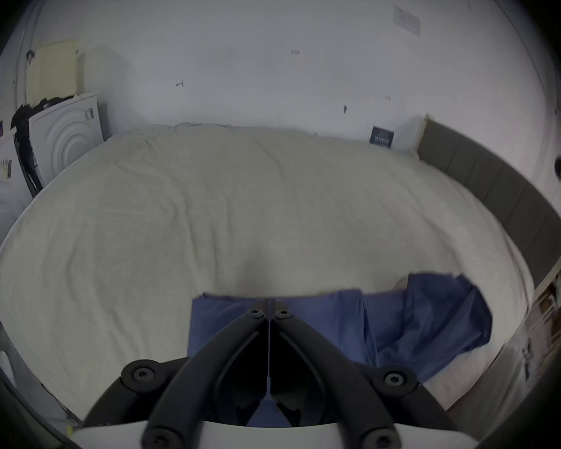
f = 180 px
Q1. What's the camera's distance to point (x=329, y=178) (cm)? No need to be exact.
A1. approximately 49cm

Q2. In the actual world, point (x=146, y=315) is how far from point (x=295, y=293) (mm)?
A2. approximately 193mm

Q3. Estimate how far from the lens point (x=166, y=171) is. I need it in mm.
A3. approximately 407mm

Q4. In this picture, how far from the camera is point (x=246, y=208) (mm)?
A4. approximately 340mm

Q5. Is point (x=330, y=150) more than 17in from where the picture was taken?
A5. yes

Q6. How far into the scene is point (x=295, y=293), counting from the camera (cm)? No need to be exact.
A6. approximately 23cm

